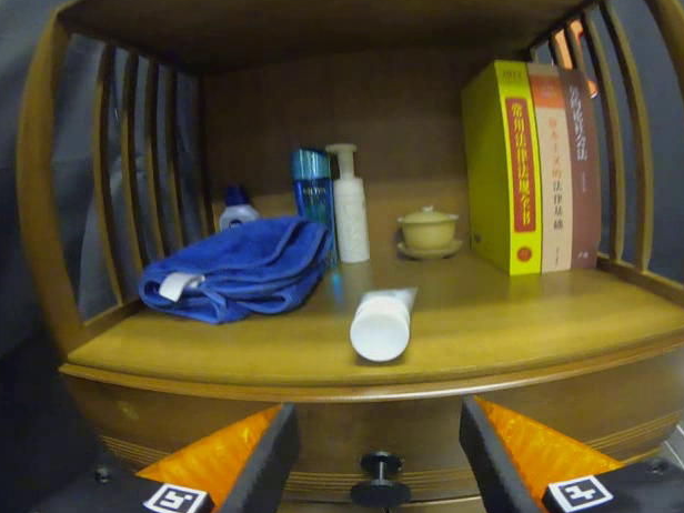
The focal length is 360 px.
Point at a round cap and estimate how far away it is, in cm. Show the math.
Location: (382, 322)
Edge pixels: (351, 329), (409, 329)
Apparent size = 409 - 351 = 58 px
Physical size ≈ 3.9 cm
Depth = focal length * physical size / apparent size = 360 * 3.9 / 58 = 24.2 cm
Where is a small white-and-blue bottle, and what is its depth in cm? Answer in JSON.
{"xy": [237, 209], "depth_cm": 53.9}
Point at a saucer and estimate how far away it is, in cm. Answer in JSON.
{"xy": [430, 254], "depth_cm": 51.8}
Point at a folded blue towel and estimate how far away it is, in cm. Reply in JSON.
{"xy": [238, 270], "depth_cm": 34.4}
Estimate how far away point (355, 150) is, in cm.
56.8
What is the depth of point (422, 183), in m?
0.578
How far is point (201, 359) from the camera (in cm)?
25.9
